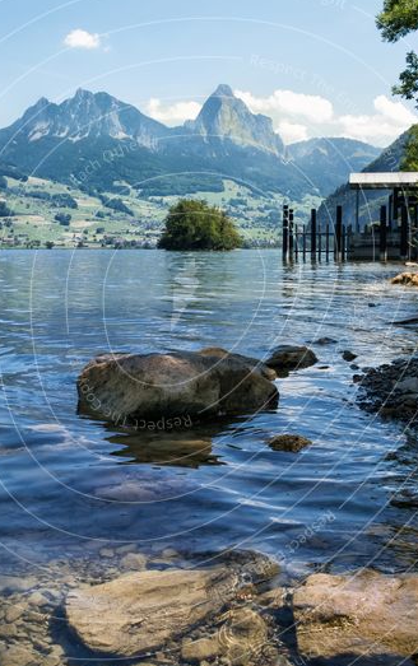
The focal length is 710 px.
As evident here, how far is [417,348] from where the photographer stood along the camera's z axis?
21.7 metres

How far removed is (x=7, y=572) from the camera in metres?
6.90

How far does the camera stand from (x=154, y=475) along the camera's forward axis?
1015cm

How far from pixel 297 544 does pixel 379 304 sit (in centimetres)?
3142

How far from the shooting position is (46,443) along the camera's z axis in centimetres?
1169

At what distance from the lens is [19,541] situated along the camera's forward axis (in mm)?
7675

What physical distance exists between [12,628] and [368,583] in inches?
120

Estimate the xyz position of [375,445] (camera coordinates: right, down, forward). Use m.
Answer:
(2.67, 1.81, 11.62)

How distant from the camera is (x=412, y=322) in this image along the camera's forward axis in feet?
95.4

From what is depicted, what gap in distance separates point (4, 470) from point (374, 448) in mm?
5683

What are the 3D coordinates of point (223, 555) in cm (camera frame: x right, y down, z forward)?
(15, 231, 742)

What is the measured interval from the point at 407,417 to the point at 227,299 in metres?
30.9

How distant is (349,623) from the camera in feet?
18.5

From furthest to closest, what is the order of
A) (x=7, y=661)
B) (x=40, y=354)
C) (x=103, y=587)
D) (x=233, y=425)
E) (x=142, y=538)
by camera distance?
(x=40, y=354), (x=233, y=425), (x=142, y=538), (x=103, y=587), (x=7, y=661)

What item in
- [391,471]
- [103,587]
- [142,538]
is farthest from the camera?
[391,471]

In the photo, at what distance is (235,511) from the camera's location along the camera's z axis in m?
8.79

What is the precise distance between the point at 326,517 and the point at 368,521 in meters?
0.48

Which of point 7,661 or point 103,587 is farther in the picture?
point 103,587

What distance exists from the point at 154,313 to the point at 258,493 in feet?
86.4

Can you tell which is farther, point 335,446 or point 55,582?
point 335,446

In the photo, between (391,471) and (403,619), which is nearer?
(403,619)

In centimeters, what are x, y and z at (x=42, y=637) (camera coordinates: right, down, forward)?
(-134, 245, 571)

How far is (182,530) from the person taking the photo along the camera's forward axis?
8155mm
